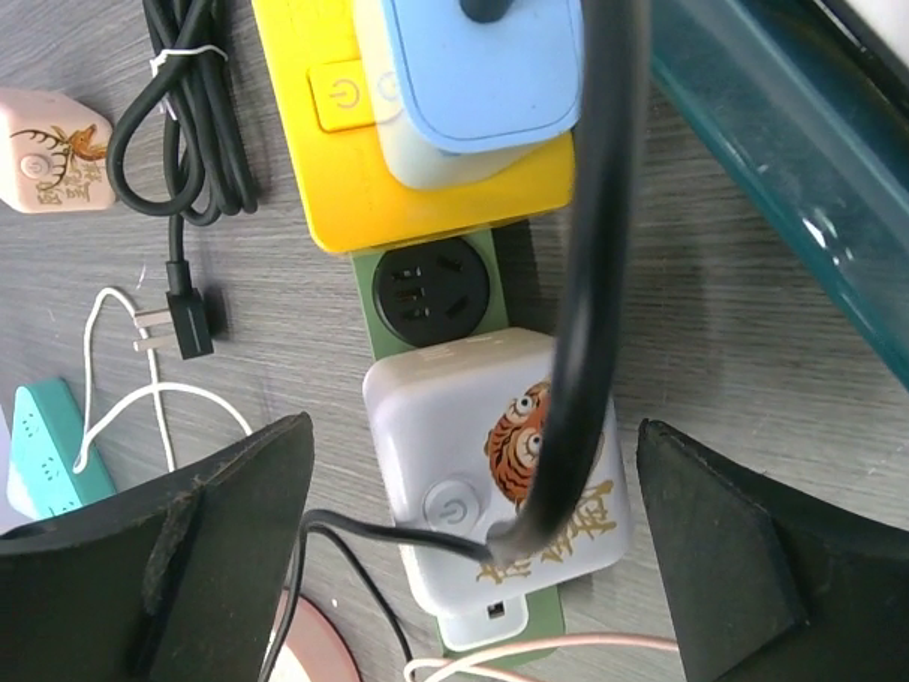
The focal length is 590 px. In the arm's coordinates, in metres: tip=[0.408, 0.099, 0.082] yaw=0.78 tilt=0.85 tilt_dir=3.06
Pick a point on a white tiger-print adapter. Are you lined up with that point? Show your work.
White tiger-print adapter: pixel (450, 450)
Where the gripper would land, going straight down: (470, 429)
Gap right in the image ≈ 0.006 m (as if seen from straight overhead; perspective puts the point's pixel left of the landing spot)
Gap up in the image ≈ 0.001 m
Image right, in the arm's axes = (cos(yaw), sin(yaw)) = (cos(0.78), sin(0.78)) = (0.711, 0.703)
Image up, in the arm's axes = (-sin(yaw), cos(yaw)) = (-0.703, 0.711)
Move = gap right × image right + gap up × image up = 0.006 × (0.711, 0.703) + 0.001 × (-0.703, 0.711) = (0.004, 0.005) m
Target = tip + move = (0.408, 0.099) + (0.004, 0.005) = (0.412, 0.104) m
Distance to move = √(0.004² + 0.005²) = 0.006 m
Lined up (within 0.02 m)? 0.006 < 0.02, so yes
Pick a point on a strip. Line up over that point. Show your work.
Strip: pixel (435, 285)
Where the gripper would land, going straight down: (470, 429)
Gap right in the image ≈ -0.028 m
Gap up in the image ≈ 0.032 m
Image right, in the arm's axes = (cos(yaw), sin(yaw)) = (cos(0.78), sin(0.78)) = (0.711, 0.703)
Image up, in the arm's axes = (-sin(yaw), cos(yaw)) = (-0.703, 0.711)
Move = gap right × image right + gap up × image up = -0.028 × (0.711, 0.703) + 0.032 × (-0.703, 0.711) = (-0.042, 0.003) m
Target = tip + move = (0.408, 0.099) + (-0.042, 0.003) = (0.366, 0.102) m
Distance to move = √((-0.042)² + 0.003²) = 0.042 m
Lined up to begin with (within 0.02 m)? 0.042 ≥ 0.02, so no
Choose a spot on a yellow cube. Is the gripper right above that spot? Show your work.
Yellow cube: pixel (450, 203)
Where the gripper would land, going straight down: (470, 429)
Gap right in the image ≈ -0.001 m
Gap up in the image ≈ 0.056 m
Image right, in the arm's axes = (cos(yaw), sin(yaw)) = (cos(0.78), sin(0.78)) = (0.711, 0.703)
Image up, in the arm's axes = (-sin(yaw), cos(yaw)) = (-0.703, 0.711)
Move = gap right × image right + gap up × image up = -0.001 × (0.711, 0.703) + 0.056 × (-0.703, 0.711) = (-0.040, 0.039) m
Target = tip + move = (0.408, 0.099) + (-0.040, 0.039) = (0.368, 0.138) m
Distance to move = √((-0.040)² + 0.039²) = 0.056 m
Lined up (within 0.02 m)? 0.056 ≥ 0.02, so no
